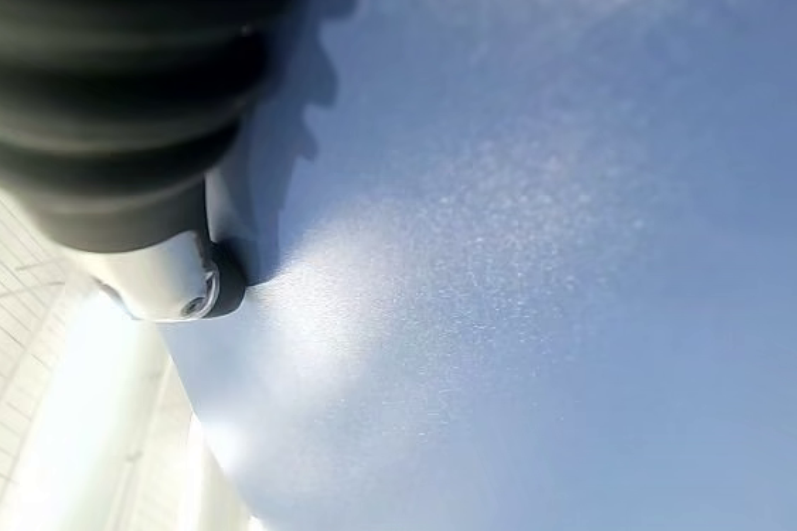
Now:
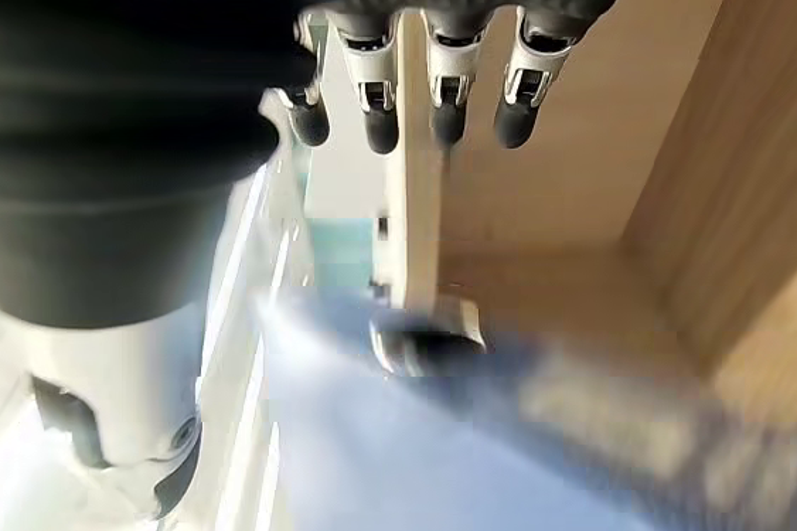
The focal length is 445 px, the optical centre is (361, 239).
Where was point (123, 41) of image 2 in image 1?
on the gripper
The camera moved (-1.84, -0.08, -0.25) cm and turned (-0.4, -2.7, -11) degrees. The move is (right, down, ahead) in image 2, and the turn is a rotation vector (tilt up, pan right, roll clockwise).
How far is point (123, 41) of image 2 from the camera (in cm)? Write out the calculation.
In image 1: it moves with the camera, so can't triangulate
Depth by eye ≈ 5.3 cm
